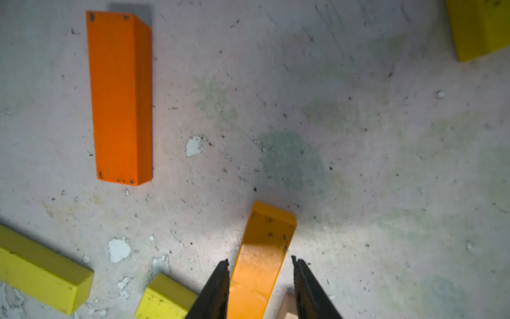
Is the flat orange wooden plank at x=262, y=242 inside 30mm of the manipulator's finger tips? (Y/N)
Y

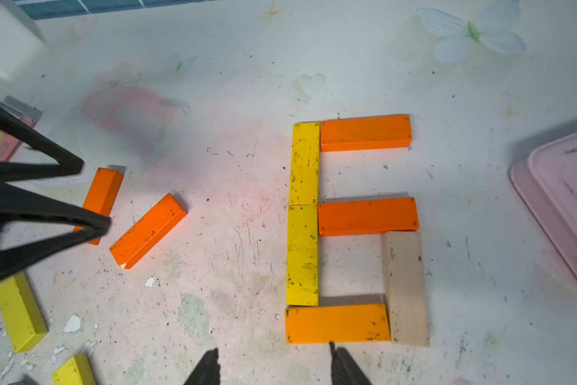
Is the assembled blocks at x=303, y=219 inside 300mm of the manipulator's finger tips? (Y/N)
Y

